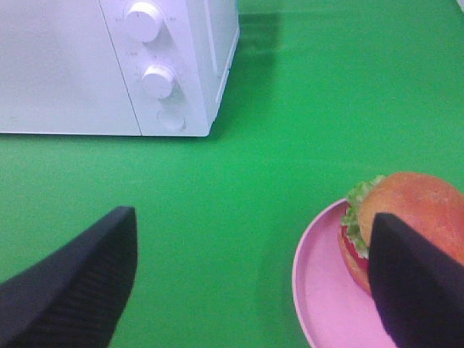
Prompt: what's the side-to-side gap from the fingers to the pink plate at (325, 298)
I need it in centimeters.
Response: right by 6.5 cm

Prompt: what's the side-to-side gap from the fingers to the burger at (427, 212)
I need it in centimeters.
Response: right by 13.1 cm

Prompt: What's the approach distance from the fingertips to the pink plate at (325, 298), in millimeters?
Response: 198 mm

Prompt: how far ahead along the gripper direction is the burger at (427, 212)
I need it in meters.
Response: 0.173 m

